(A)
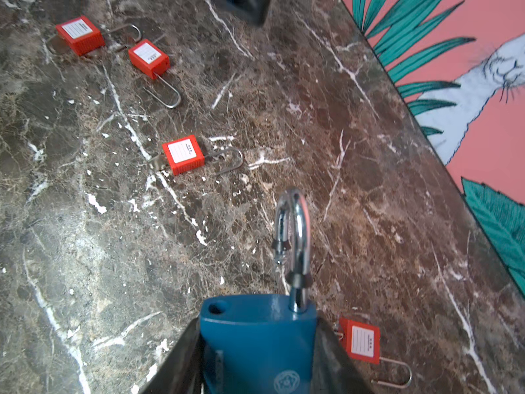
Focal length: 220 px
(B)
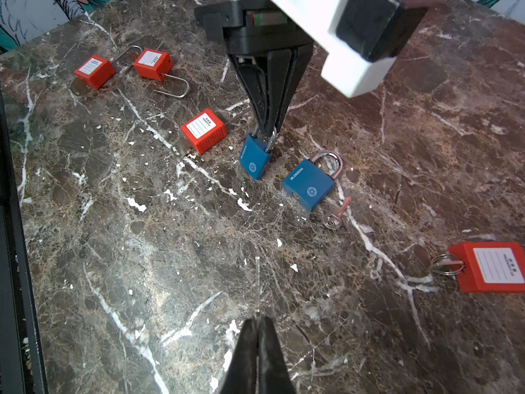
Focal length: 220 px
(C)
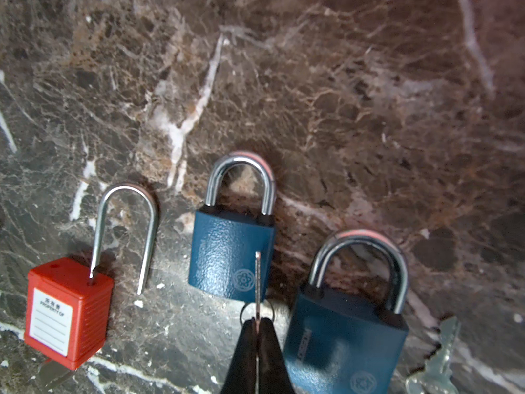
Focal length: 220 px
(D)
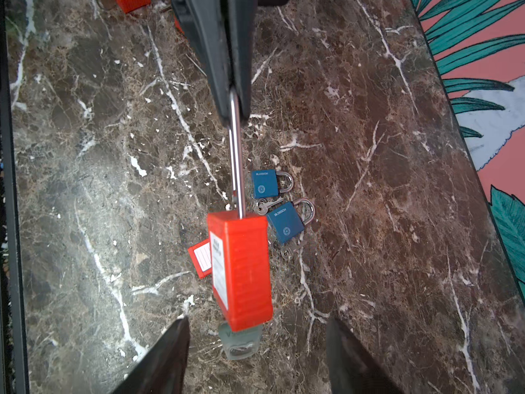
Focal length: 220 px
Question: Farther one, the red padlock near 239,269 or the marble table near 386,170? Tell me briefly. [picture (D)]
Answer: The marble table is deeper.

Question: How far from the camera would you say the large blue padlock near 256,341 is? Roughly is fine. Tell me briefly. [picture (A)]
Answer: Close to 77 mm.

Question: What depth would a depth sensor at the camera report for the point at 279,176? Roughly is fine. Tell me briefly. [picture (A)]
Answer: Roughly 345 mm from the viewpoint.

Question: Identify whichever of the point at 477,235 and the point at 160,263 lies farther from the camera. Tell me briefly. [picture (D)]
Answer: The point at 477,235 sits farther back.

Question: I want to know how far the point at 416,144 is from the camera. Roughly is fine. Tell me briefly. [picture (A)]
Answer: Estimated at 436 mm.

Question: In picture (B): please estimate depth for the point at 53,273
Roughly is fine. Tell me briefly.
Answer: It's about 244 mm away.

